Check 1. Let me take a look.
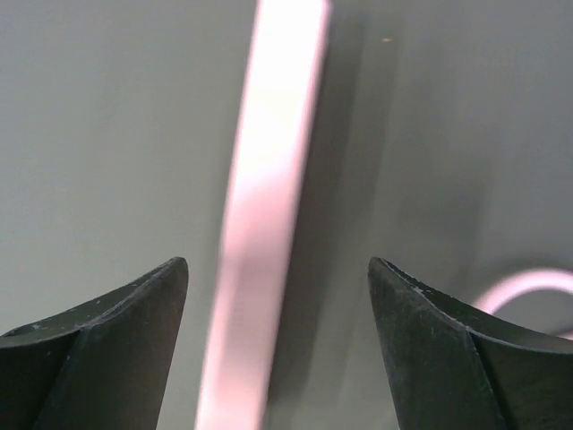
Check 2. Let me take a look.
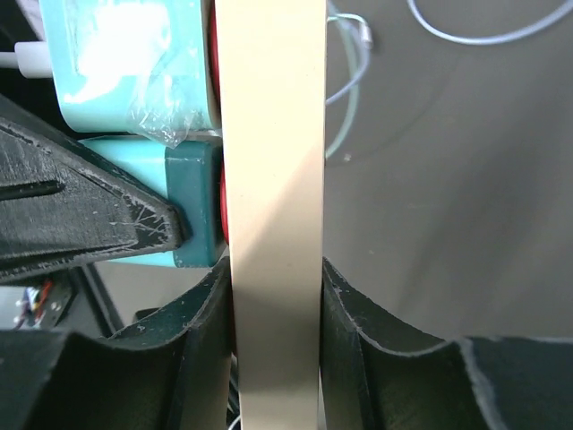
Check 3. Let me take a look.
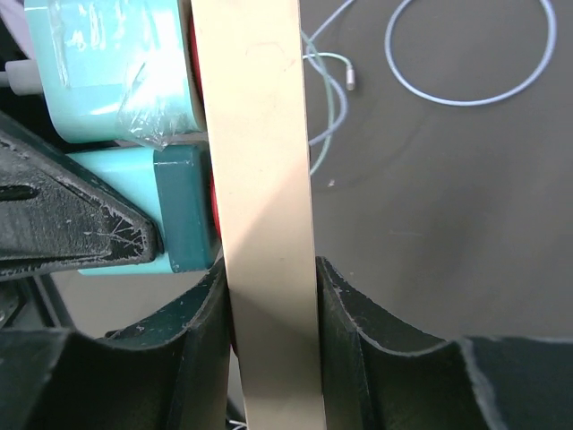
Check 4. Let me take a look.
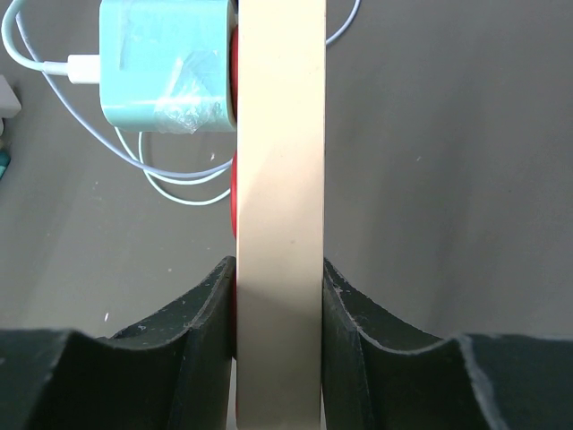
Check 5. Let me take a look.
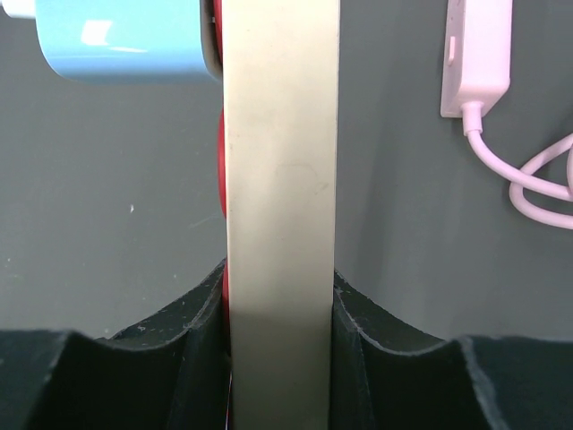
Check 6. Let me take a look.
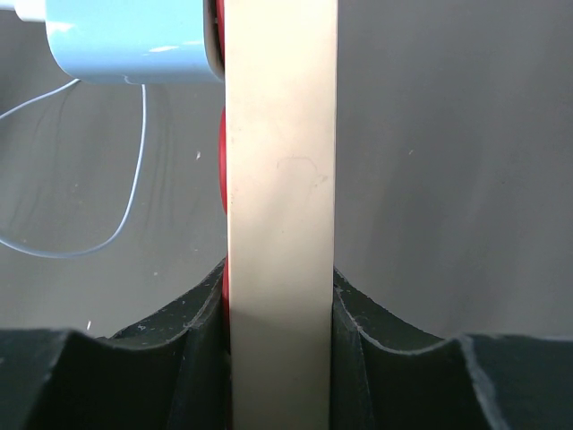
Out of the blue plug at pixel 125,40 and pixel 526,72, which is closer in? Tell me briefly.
Pretty sure it's the blue plug at pixel 125,40.
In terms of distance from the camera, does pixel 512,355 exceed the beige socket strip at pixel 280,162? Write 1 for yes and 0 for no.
0
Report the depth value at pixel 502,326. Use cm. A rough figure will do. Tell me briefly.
19 cm from the camera.
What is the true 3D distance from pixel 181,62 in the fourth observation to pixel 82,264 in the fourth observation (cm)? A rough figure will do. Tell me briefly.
My estimate is 32 cm.
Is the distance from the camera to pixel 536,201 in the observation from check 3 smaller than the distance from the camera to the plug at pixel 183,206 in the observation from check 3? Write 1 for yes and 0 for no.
0
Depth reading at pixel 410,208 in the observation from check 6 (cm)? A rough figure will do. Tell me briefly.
Close to 22 cm.
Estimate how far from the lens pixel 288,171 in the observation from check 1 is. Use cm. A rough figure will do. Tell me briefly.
Estimated at 14 cm.
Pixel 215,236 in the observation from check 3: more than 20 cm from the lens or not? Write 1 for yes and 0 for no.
0
